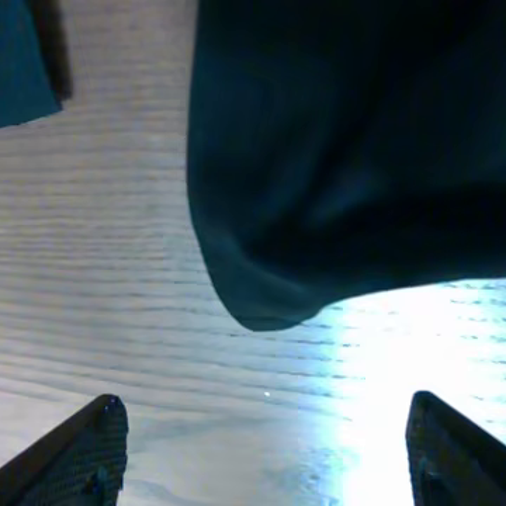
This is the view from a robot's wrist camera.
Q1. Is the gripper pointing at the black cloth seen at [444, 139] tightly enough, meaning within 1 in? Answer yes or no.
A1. No

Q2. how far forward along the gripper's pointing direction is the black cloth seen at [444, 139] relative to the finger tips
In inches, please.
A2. 2.0

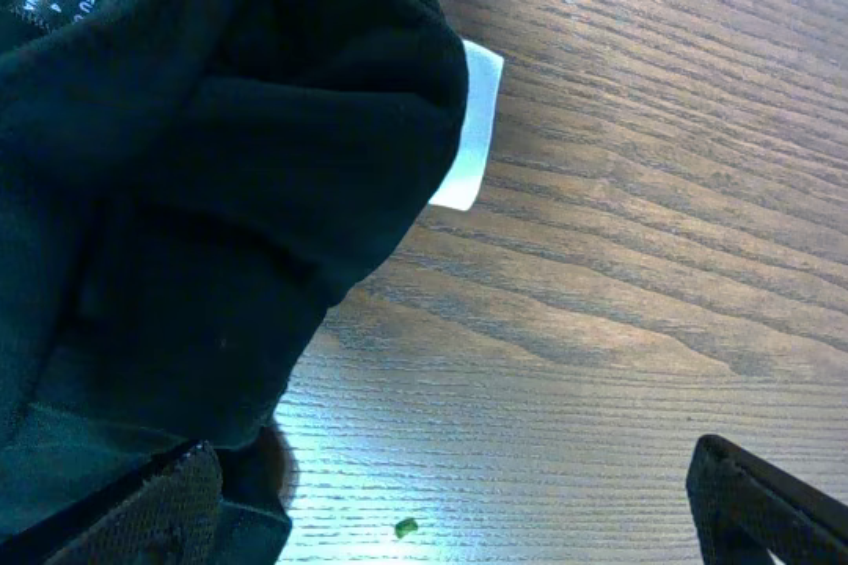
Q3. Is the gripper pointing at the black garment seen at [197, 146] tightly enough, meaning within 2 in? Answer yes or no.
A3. No

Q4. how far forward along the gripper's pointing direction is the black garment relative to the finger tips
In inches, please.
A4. 1.9

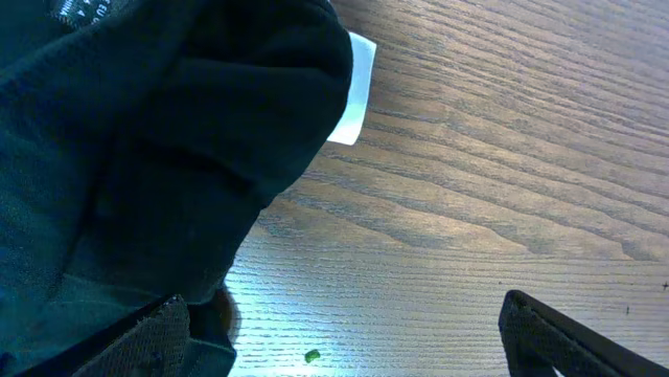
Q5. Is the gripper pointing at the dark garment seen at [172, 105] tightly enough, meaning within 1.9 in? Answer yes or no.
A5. No

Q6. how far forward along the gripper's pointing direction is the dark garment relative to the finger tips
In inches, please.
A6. 1.9

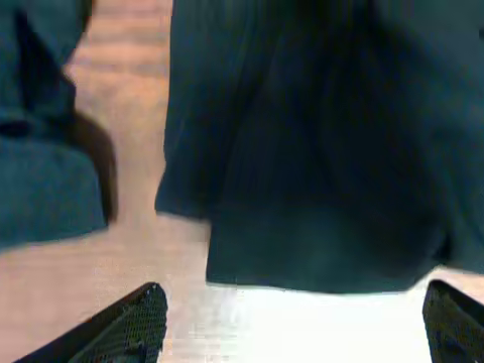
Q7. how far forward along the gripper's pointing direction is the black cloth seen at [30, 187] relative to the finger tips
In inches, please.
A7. 2.6

